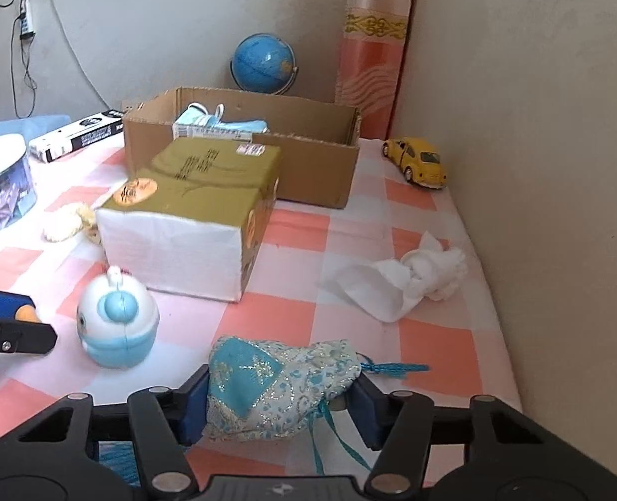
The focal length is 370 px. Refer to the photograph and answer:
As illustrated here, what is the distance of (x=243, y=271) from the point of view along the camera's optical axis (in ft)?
0.718

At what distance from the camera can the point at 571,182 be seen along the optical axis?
195 mm

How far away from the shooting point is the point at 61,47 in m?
1.130

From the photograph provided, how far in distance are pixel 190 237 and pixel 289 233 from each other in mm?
113

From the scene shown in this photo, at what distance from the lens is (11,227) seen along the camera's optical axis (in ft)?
0.899

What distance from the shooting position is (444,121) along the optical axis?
0.482 m

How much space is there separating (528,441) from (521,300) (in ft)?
0.660

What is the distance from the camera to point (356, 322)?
0.760ft

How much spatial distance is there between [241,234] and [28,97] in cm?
176.6

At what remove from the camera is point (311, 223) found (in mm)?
320

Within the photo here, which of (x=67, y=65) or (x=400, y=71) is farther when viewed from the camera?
(x=67, y=65)

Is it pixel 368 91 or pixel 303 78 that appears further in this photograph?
pixel 303 78

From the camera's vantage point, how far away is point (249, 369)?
4.80 inches

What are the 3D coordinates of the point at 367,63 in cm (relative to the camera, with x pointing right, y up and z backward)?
(14.7, 45.2, -80.7)

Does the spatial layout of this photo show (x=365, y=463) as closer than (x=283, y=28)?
Yes

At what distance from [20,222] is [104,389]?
231 millimetres

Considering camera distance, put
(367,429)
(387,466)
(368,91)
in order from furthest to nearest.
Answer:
(368,91) → (367,429) → (387,466)

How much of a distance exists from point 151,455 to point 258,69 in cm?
114.5

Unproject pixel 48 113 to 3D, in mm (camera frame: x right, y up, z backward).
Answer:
(-1157, 664, -1310)

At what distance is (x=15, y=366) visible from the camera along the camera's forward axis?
0.162m

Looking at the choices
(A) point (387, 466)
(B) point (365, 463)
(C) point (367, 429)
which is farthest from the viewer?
(B) point (365, 463)

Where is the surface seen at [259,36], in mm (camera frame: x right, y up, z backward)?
(-140, 675, -1019)

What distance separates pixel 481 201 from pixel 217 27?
119.0cm
